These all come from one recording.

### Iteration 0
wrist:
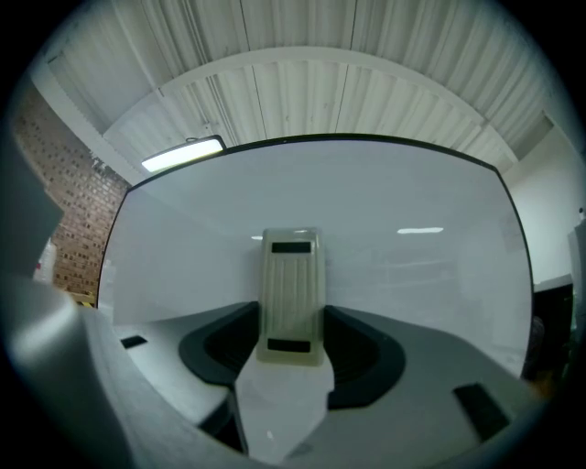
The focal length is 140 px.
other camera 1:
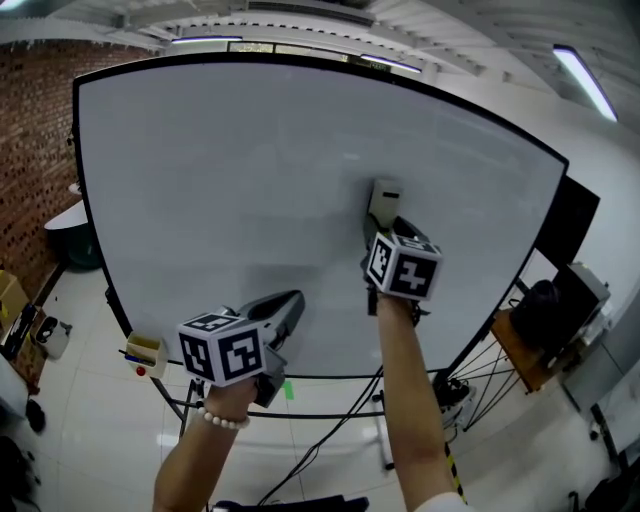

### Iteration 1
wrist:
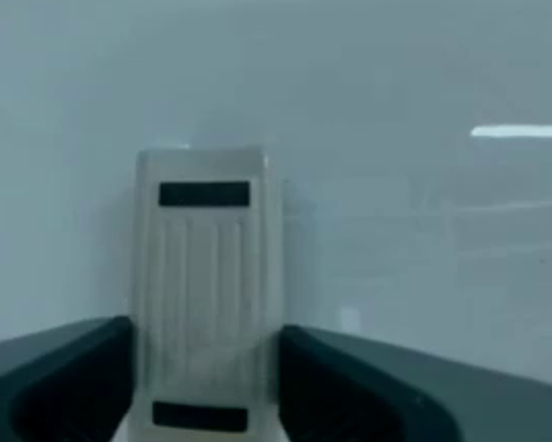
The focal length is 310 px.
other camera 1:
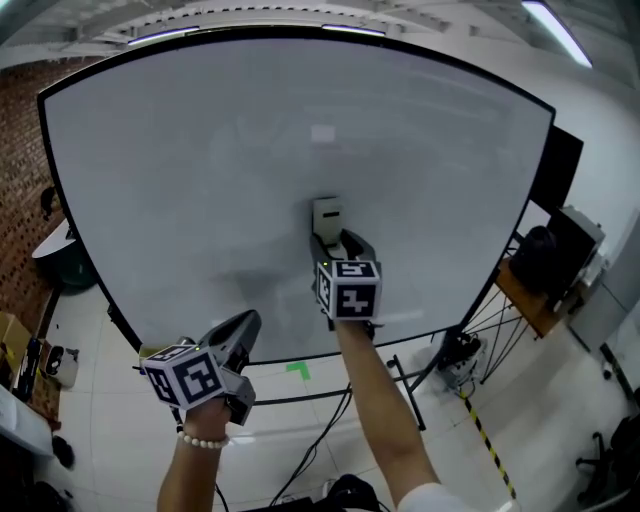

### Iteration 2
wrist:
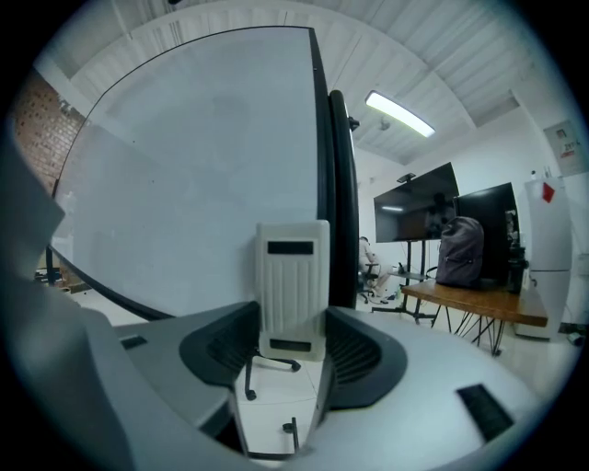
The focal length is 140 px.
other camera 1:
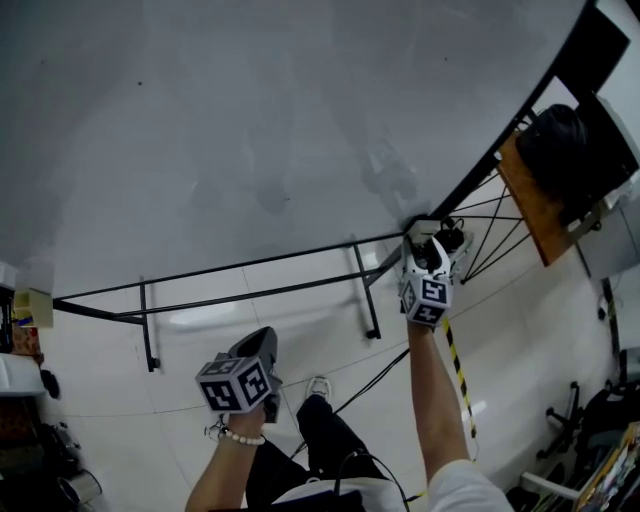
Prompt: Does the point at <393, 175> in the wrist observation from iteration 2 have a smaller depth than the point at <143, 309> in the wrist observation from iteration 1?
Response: no

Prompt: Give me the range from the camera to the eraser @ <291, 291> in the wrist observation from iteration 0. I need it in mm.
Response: 98 mm

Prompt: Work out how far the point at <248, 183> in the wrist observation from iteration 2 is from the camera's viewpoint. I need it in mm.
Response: 135 mm

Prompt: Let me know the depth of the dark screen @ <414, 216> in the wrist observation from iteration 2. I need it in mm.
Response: 1286 mm

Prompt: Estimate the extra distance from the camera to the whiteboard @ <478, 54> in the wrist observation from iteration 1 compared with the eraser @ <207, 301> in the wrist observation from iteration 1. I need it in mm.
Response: 54 mm

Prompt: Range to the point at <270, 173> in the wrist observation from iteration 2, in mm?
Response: 136 mm

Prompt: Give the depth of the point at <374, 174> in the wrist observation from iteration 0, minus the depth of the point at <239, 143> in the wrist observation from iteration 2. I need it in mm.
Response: 32 mm

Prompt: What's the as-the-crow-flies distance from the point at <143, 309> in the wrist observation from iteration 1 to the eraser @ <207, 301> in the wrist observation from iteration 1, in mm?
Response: 22 mm

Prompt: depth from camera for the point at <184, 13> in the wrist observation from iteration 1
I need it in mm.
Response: 157 mm

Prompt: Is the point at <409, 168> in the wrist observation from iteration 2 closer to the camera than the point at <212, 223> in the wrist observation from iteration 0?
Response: no

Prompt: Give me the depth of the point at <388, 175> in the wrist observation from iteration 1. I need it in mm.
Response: 145 mm

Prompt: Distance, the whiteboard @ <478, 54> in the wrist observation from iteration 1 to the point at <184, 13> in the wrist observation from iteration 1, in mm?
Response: 177 mm

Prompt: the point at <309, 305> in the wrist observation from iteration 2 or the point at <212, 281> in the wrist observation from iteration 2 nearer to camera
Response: the point at <309, 305> in the wrist observation from iteration 2

